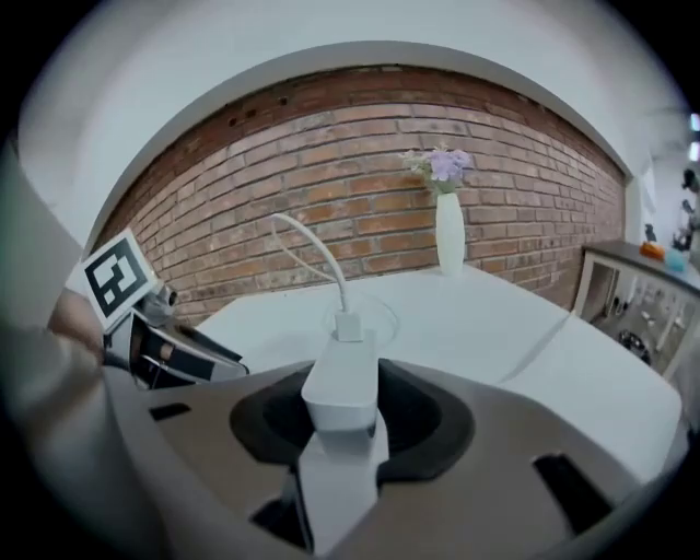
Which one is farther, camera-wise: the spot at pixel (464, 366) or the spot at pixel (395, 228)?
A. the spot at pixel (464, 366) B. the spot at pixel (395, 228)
B. the spot at pixel (395, 228)
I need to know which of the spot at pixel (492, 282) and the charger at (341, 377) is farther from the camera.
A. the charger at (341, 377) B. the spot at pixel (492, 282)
B. the spot at pixel (492, 282)
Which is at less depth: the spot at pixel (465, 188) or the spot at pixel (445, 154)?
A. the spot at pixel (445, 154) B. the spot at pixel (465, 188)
A. the spot at pixel (445, 154)
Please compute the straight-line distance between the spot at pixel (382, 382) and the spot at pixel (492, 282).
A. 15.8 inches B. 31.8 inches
A. 15.8 inches
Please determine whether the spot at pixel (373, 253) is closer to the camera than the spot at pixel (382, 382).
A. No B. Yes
A. No
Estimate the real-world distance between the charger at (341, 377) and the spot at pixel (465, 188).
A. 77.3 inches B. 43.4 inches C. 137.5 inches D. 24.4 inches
D. 24.4 inches
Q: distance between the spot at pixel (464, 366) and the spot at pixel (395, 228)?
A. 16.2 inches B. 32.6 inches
A. 16.2 inches
